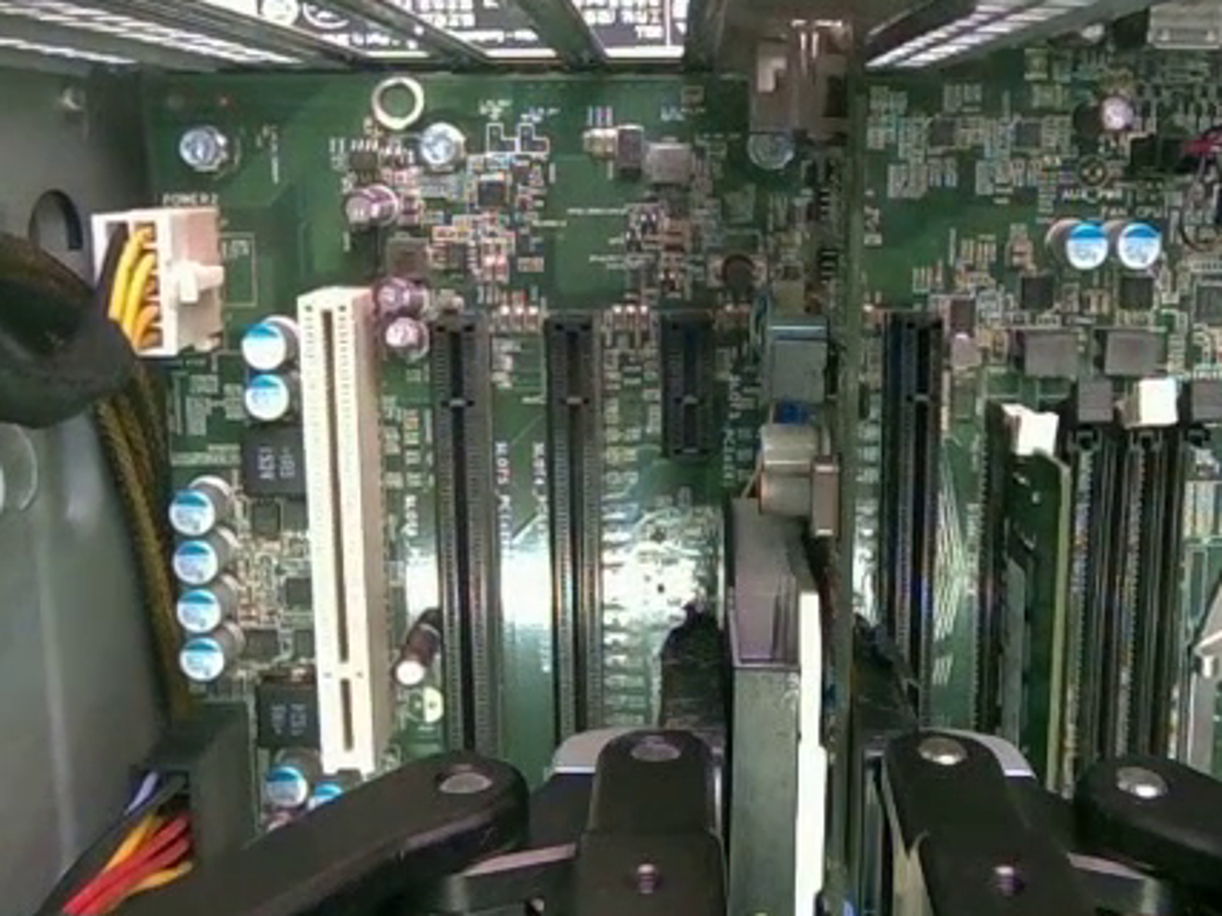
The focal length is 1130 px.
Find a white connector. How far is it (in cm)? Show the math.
Location: (184, 287)
Opposite edges: (154, 208), (163, 357)
Size in pixels = √((163 − 154)² + (357 − 208)²) = 149 px
Physical size ≈ 2.4 cm
Distance = focal length × physical size / size in pixels = 1130 × 2.4 / 149 = 18.2 cm
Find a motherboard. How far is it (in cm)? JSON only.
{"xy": [1163, 445], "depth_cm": 20.7}
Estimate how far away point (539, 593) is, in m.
0.210
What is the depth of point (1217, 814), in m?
0.094
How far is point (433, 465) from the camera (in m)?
0.206
